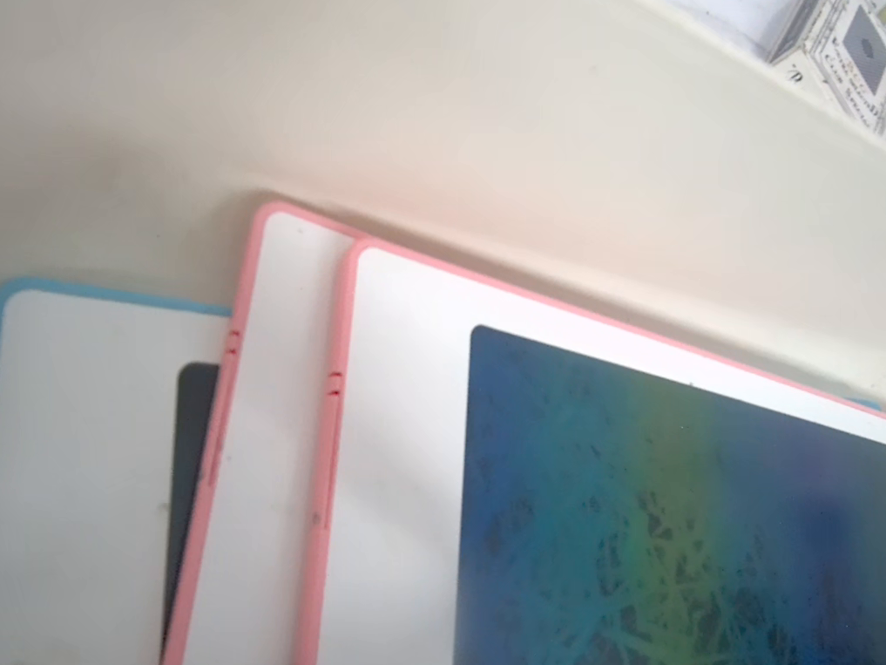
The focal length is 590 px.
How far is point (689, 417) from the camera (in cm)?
15.5
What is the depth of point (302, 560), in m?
0.101
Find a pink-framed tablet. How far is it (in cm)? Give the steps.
Pixel: (242, 555)
Edge pixels: (190, 522), (304, 545)
Apparent size = √((304 - 190)² + (545 - 522)²) = 116 px
Physical size ≈ 1.9 cm
Distance = focal length · physical size / apparent size = 590 · 1.9 / 116 = 9.7 cm
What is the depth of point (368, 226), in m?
0.132
